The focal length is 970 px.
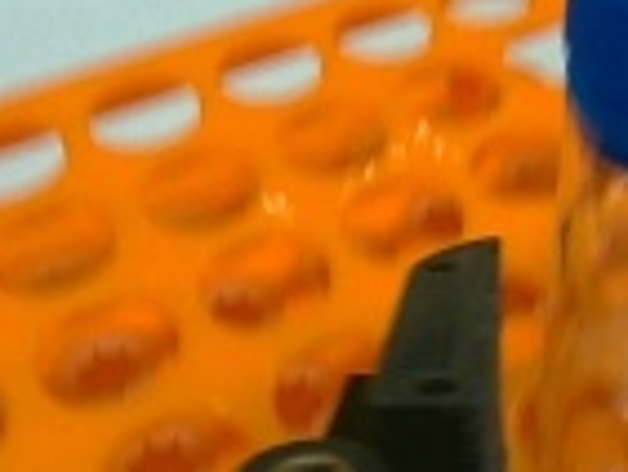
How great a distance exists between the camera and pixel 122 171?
159 millimetres

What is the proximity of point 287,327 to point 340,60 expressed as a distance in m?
0.060

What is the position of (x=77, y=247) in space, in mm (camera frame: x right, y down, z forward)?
(-33, 2, 151)

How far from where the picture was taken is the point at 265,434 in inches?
4.82

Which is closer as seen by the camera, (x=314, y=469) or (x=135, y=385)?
(x=314, y=469)

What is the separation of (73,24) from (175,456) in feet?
0.601

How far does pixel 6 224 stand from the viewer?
0.153 meters

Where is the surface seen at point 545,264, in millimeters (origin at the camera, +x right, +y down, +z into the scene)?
(33, 4, 133)

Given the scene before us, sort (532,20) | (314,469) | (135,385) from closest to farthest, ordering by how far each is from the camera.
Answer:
(314,469), (135,385), (532,20)

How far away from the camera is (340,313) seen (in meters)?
0.134

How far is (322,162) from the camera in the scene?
15.9cm

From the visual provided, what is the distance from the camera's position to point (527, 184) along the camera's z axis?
0.496 ft

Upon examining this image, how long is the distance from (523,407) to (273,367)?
0.037 m

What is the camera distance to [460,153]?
15.5cm

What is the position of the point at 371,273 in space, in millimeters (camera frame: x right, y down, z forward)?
(9, 5, 139)

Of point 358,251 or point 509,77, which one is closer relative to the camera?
point 358,251

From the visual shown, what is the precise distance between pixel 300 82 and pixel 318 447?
11.3cm

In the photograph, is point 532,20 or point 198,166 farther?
point 532,20

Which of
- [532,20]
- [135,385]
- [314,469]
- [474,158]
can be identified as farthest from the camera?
[532,20]

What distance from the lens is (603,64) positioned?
0.229 ft

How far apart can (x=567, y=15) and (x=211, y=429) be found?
0.241ft

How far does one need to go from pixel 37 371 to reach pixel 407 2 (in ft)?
0.318

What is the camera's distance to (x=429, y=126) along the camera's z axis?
0.161m
